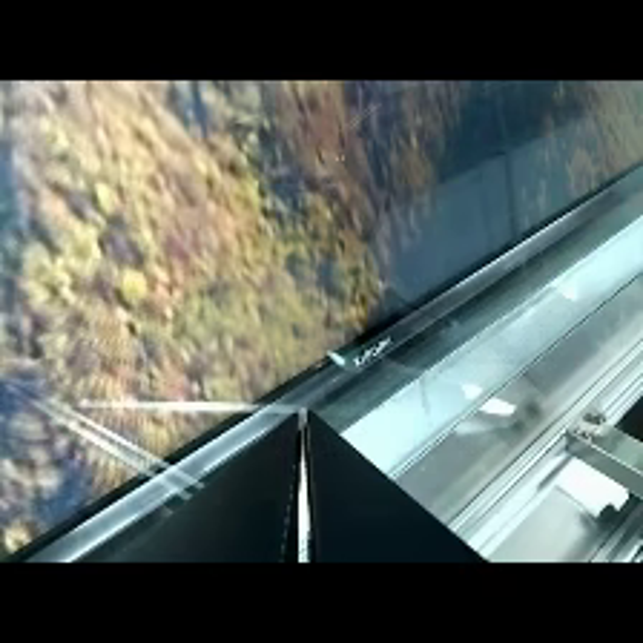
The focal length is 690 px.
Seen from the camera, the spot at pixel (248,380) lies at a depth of twelve inches.
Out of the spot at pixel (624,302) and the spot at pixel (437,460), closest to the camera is the spot at pixel (437,460).
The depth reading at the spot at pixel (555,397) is seventeen inches.
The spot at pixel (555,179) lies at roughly seventeen inches from the camera.
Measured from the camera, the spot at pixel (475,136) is fifteen inches away.
